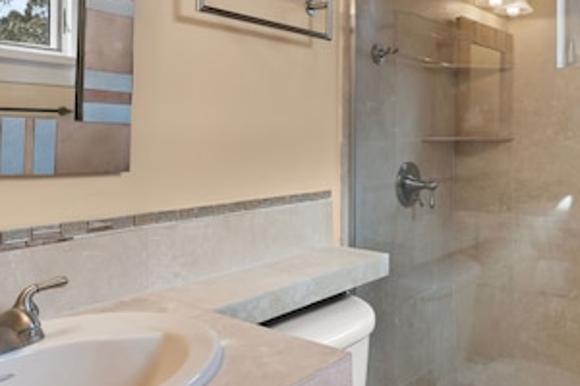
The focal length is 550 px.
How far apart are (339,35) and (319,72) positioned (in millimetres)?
169

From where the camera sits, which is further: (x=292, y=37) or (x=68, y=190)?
(x=292, y=37)

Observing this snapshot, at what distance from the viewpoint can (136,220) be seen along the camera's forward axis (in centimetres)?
132

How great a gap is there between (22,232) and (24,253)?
0.04m

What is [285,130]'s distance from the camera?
65.6 inches

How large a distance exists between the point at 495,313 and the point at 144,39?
161 cm

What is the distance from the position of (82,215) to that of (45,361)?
0.33 metres

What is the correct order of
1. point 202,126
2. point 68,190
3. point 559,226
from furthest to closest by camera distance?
point 559,226 → point 202,126 → point 68,190

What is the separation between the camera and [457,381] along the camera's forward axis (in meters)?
2.17

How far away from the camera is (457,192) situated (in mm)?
2115

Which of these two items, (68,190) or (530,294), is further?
(530,294)

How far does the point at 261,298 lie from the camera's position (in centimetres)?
131

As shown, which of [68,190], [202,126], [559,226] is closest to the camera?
[68,190]

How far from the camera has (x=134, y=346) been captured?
3.38ft

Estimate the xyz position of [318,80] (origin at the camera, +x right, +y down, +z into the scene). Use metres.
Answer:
(0.10, -0.37, 1.75)

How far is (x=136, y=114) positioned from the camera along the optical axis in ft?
4.32

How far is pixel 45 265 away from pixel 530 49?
1.67m

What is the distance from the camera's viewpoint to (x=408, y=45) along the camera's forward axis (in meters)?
2.01

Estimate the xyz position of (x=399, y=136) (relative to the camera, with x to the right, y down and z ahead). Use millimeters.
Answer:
(418, -219, 2031)

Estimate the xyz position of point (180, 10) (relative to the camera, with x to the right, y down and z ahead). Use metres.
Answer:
(-0.26, -0.46, 1.37)

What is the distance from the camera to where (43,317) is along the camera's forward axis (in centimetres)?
116

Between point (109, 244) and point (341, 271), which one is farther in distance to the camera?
point (341, 271)

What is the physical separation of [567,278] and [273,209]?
3.74ft
